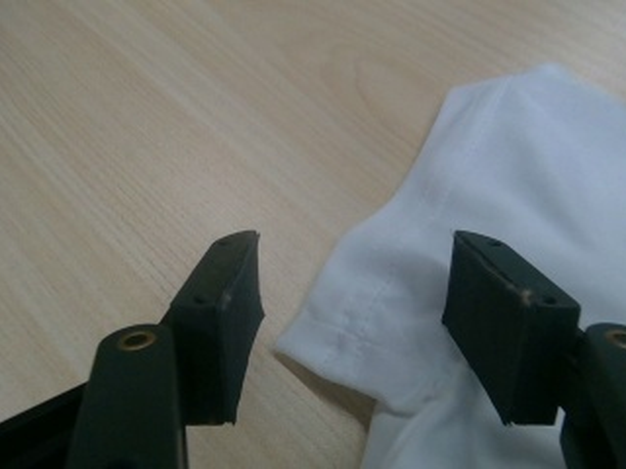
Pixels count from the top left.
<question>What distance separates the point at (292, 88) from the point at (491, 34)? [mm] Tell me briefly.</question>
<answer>Around 100 millimetres.</answer>
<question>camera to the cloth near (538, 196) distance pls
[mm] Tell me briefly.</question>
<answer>Approximately 145 millimetres.</answer>
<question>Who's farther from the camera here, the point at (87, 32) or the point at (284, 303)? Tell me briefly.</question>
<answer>Farther: the point at (87, 32)</answer>
